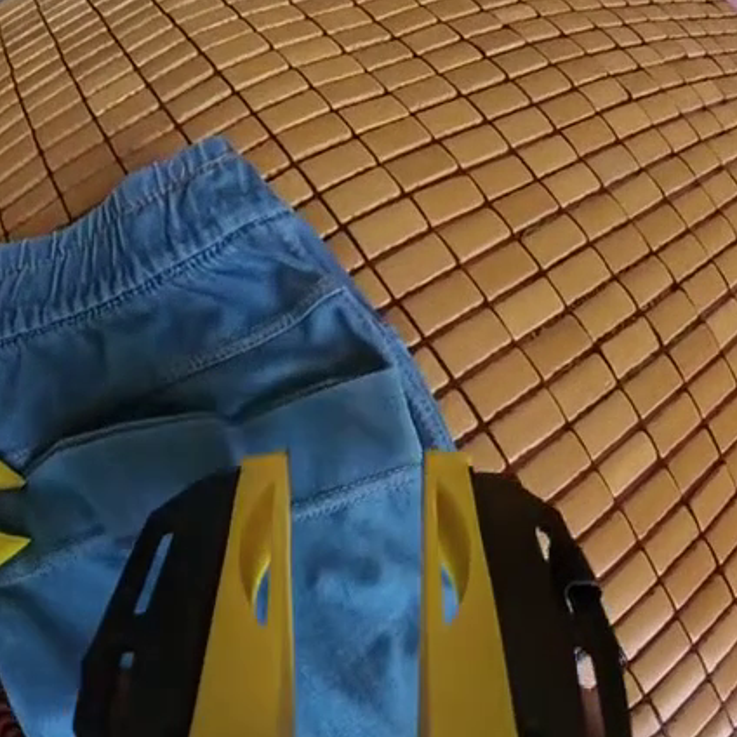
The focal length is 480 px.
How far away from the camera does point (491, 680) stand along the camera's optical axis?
60 mm

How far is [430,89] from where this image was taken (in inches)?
11.98

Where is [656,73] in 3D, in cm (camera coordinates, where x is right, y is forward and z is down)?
(24.0, 33.8, -25.9)

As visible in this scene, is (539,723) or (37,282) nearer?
(539,723)

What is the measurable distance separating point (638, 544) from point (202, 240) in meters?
0.270

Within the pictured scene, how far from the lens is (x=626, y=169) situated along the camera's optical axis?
11.85 inches

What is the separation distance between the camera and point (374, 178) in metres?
0.274

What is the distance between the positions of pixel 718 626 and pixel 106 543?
1.119 ft

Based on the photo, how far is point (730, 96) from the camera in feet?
1.150

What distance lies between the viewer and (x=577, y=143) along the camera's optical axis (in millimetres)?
303

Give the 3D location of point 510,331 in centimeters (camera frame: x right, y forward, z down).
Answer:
(7.5, 25.5, -2.1)

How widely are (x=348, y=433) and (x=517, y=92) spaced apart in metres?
0.269

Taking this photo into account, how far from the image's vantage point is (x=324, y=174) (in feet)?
0.890

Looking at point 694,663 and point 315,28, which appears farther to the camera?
point 315,28

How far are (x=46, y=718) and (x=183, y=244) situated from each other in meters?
0.243

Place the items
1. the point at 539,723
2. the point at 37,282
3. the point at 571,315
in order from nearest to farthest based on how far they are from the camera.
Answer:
the point at 539,723, the point at 37,282, the point at 571,315

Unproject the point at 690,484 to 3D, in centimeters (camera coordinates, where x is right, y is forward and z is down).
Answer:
(19.0, 24.4, 6.0)

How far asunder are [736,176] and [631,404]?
238 mm

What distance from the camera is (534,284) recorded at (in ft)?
0.871

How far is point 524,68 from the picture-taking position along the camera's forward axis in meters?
0.319

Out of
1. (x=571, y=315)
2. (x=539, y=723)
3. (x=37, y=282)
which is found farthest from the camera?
(x=571, y=315)

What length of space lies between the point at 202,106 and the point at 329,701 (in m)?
0.347
